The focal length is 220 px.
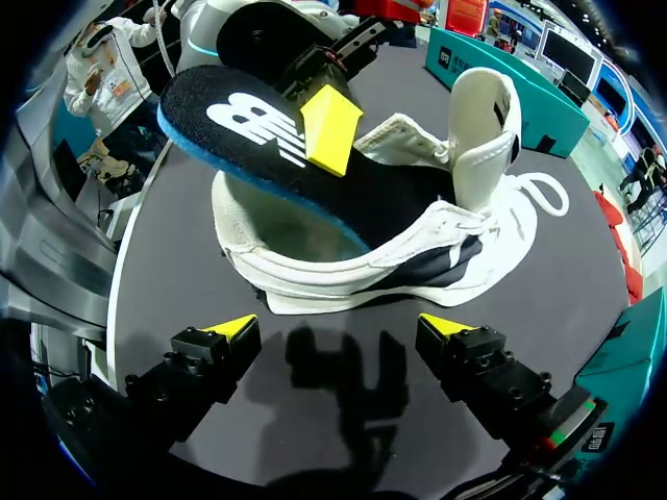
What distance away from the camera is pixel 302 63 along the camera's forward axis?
0.108m

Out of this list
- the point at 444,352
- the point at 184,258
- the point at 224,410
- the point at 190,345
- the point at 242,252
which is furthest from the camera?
the point at 184,258

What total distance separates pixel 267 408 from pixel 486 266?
0.219 meters

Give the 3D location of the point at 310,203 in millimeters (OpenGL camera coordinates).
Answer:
(-10, 13, -79)

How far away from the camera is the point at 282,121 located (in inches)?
3.14

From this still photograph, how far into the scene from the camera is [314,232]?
0.122 m

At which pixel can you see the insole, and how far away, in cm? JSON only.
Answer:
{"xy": [255, 129], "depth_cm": 6.8}

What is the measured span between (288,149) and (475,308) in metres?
0.205

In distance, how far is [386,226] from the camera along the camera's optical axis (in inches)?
4.29

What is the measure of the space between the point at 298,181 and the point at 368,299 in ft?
0.434

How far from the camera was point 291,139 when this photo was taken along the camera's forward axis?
0.263ft

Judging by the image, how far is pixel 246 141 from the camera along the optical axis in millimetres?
63

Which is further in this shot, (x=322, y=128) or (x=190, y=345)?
(x=322, y=128)

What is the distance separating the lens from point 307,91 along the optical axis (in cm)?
9.5

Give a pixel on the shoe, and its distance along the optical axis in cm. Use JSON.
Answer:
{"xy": [417, 234], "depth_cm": 9.8}

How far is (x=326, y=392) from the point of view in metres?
0.150

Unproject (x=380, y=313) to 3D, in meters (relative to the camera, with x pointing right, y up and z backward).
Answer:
(0.036, -0.063, -0.180)

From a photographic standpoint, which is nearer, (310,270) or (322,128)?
(322,128)

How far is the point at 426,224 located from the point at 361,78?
1.512 ft
